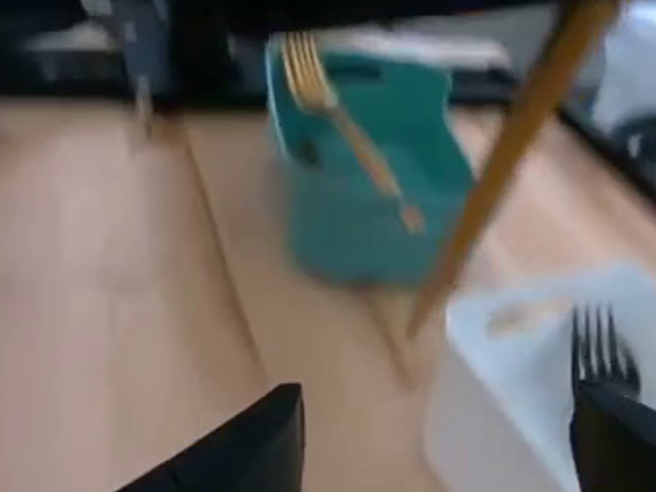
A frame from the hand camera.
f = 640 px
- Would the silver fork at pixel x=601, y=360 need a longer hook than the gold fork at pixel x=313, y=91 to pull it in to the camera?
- No
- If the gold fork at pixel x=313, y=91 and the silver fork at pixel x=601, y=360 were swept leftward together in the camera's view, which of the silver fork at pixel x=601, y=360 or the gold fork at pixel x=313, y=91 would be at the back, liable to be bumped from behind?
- The silver fork
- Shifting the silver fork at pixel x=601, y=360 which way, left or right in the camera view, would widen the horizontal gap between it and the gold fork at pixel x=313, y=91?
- Right
